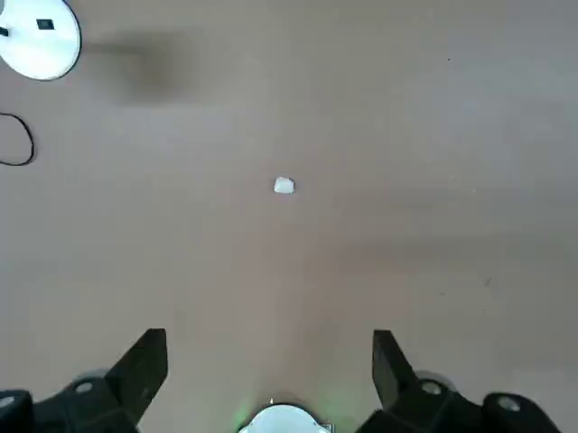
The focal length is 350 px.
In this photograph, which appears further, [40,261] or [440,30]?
[40,261]

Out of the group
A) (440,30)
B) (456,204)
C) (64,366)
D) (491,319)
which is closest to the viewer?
(440,30)

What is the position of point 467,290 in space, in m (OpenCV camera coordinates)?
(0.327, 0.127, 0.645)

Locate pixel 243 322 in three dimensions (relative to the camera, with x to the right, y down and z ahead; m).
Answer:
(-0.091, 0.194, 0.671)

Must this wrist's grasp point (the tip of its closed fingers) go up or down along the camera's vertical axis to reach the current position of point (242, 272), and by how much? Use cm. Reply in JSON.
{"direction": "down", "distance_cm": 4.5}

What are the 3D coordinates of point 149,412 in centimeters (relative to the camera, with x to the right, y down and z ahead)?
(-29.3, 39.7, 72.0)

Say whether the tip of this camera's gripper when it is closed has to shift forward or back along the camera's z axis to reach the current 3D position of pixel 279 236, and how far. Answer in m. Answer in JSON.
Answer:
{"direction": "forward", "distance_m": 0.478}

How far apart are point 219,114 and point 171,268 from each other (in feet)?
0.969

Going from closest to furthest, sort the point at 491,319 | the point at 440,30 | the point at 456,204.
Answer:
the point at 440,30 < the point at 456,204 < the point at 491,319

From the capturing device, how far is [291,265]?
64.5 cm

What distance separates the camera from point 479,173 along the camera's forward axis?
0.601 meters

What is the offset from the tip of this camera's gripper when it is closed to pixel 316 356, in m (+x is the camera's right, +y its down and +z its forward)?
(0.059, 0.214, 0.525)

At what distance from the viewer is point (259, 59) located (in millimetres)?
574

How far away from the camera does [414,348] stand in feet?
2.205

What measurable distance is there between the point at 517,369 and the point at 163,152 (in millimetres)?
780

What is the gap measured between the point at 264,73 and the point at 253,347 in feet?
1.652

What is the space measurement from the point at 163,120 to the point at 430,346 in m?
0.644

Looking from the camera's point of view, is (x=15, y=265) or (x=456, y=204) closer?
(x=456, y=204)

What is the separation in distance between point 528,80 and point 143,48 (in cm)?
63.7

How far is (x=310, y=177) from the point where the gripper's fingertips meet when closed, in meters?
0.474

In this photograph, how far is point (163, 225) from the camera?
0.638 m

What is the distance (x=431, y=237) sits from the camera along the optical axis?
0.627 m

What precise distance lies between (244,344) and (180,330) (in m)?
0.127

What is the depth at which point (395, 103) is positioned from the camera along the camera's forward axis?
1.909 ft

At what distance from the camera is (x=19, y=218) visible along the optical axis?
644 millimetres

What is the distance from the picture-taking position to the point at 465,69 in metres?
0.568

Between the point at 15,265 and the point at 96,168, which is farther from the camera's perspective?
the point at 15,265
